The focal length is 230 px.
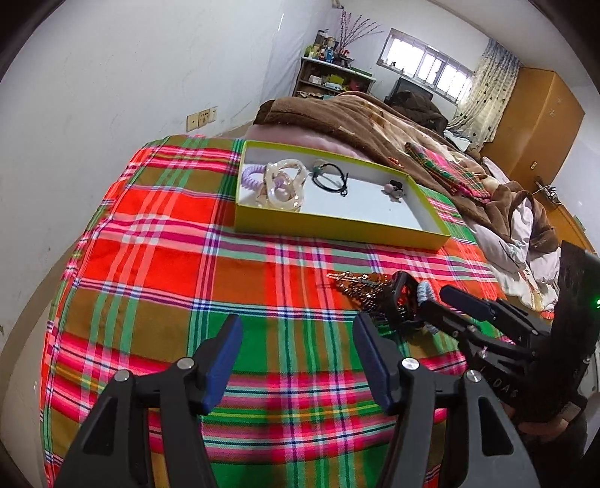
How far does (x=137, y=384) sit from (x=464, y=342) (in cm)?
18.4

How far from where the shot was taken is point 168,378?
0.208 ft

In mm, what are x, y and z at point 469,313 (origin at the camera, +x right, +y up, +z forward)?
(159, -50, 164)

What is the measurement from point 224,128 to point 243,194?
130.1cm

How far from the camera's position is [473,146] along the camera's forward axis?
173.7 cm

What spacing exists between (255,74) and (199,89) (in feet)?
1.861

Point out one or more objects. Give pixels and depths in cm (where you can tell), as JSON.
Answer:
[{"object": "yellow-green box", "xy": [338, 227], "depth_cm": 22.7}, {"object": "cloth-covered table", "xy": [169, 244], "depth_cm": 18.3}, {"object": "white wall", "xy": [113, 94]}, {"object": "gold chain", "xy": [356, 281]}, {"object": "black hair tie", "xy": [330, 178]}, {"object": "small charm", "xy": [396, 189], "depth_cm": 33.6}]

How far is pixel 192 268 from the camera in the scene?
0.177 m

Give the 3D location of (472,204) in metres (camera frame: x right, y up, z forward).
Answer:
(0.583, 0.178, 0.586)

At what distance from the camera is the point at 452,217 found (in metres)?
0.385

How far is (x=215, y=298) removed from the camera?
0.168 meters

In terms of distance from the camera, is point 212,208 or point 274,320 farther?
point 212,208

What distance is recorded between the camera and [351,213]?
27.9 centimetres

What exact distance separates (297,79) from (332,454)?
8.336ft

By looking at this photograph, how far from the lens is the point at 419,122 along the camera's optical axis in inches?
67.87

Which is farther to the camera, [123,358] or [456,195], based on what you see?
[456,195]

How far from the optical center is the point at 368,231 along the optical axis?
0.237 m

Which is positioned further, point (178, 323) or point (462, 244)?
point (462, 244)
